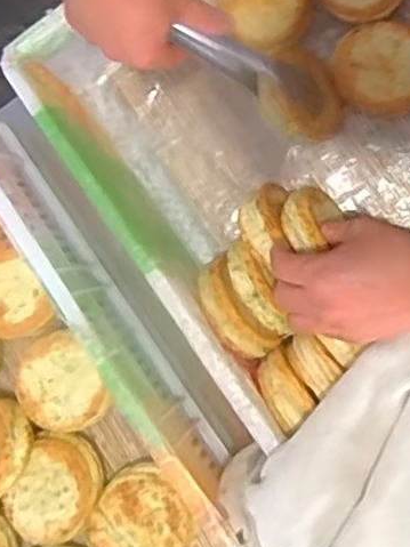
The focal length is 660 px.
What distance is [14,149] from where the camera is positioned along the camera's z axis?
0.750m

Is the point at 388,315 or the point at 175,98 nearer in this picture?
the point at 388,315

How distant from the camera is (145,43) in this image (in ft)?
1.653

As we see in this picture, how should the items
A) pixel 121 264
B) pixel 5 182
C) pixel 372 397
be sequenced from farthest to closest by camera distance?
pixel 121 264, pixel 5 182, pixel 372 397

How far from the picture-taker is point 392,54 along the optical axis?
61.6cm

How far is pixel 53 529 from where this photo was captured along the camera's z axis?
73.0cm

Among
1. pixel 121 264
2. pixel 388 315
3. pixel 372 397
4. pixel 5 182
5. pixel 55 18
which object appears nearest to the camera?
pixel 388 315

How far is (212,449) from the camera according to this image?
2.346 feet

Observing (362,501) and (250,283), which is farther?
(250,283)

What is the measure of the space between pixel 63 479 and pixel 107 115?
364mm

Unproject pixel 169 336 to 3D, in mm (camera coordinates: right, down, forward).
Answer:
(-35, 64, 769)

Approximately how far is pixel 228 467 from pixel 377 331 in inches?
8.85

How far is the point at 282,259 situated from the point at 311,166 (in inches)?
6.98

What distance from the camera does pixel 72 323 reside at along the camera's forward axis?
633 mm

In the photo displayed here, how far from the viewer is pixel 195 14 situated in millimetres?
508

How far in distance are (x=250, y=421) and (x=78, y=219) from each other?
0.319 metres

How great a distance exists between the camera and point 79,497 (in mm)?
715

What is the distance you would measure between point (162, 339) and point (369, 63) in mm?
368

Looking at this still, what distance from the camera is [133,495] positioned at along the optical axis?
706mm

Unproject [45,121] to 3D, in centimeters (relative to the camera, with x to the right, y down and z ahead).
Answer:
(-14.4, -14.0, 61.8)

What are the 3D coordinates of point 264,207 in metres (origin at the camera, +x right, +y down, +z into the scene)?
(0.054, -0.061, 0.610)

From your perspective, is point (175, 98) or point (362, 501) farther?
point (175, 98)

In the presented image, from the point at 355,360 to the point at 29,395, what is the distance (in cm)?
33.6
